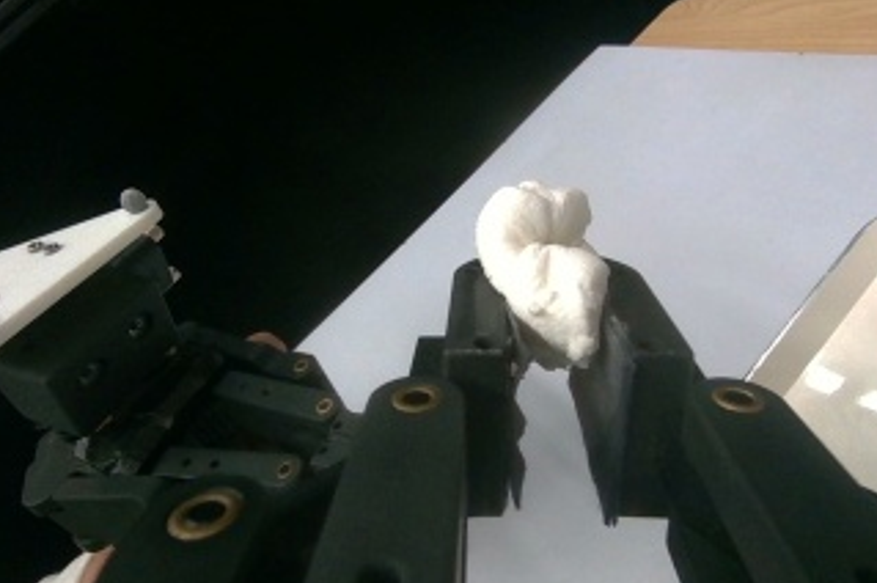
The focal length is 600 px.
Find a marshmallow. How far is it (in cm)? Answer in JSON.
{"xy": [545, 270], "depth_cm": 9.2}
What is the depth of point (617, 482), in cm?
8.3
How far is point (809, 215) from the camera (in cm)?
28.9
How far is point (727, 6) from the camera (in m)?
0.496
